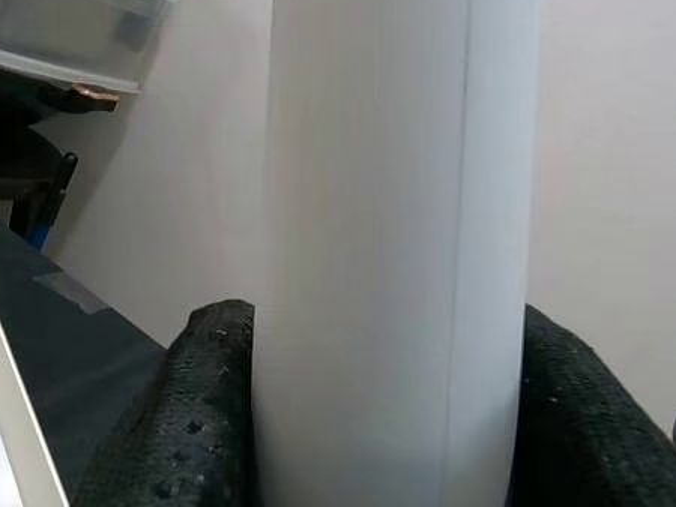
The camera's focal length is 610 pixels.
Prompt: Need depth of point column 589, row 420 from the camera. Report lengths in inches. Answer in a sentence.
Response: The distance from the camera to point column 589, row 420 is 2.4 in.

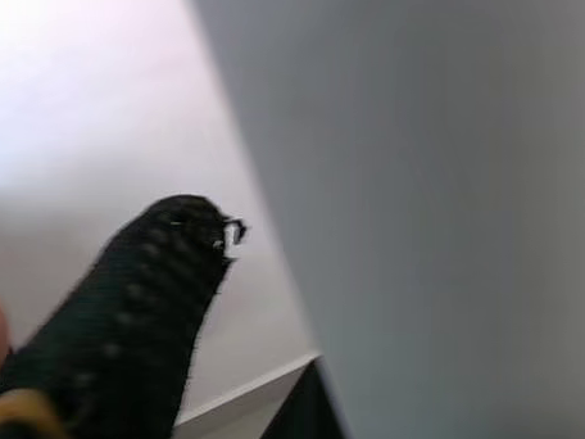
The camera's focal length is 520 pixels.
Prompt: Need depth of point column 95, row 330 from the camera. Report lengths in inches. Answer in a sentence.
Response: The distance from the camera to point column 95, row 330 is 2.7 in.

